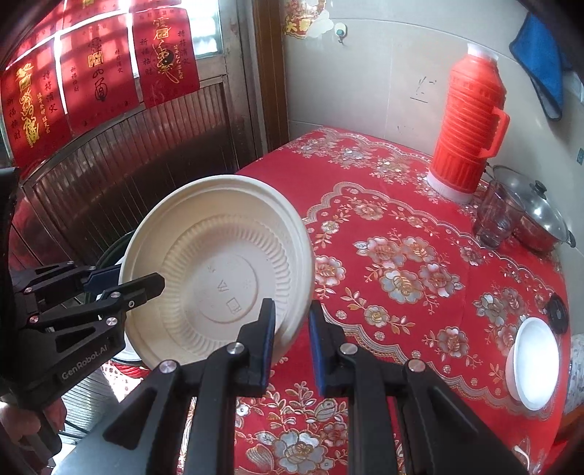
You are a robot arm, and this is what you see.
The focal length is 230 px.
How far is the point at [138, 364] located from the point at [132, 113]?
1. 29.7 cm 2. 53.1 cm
2
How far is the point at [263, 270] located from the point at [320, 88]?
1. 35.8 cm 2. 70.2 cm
2
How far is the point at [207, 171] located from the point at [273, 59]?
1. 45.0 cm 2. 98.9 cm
1
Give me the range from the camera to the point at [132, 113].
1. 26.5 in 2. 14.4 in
2
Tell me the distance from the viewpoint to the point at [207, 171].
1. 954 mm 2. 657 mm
2
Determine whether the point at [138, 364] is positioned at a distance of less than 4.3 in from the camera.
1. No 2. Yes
1
